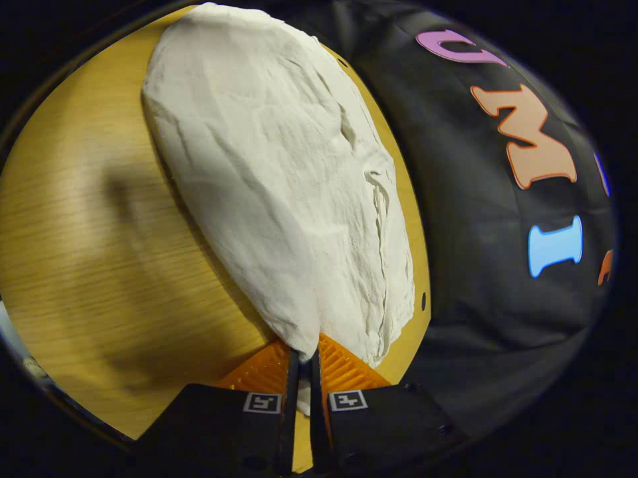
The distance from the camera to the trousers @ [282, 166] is 0.135 m.
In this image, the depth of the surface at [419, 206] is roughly 0.622 m.
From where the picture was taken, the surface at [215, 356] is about 0.085 m away.
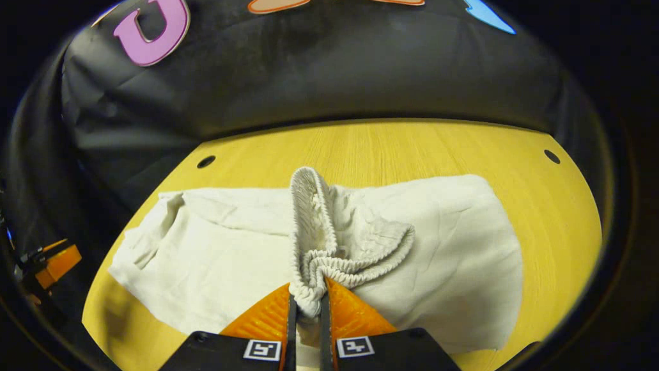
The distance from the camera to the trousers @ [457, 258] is 0.133 m.
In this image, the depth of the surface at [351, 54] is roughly 0.352 m.
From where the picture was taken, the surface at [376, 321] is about 0.078 m away.
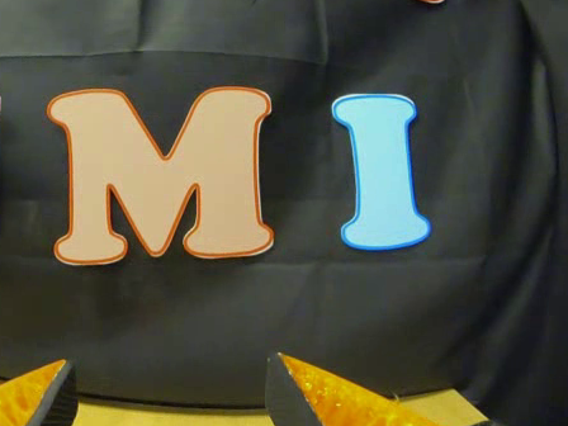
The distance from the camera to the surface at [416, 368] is 0.753 m.
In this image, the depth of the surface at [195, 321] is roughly 0.670 m.
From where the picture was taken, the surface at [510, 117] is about 0.879 m away.
